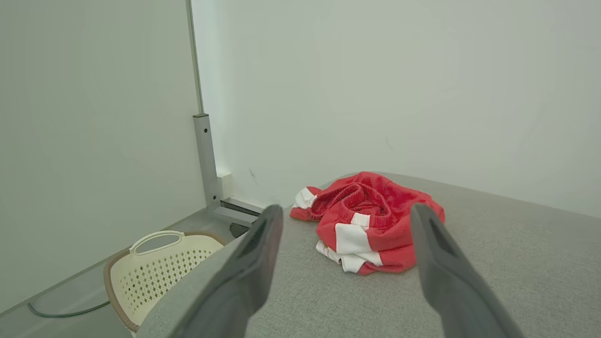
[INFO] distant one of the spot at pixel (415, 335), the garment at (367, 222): the garment at (367, 222)
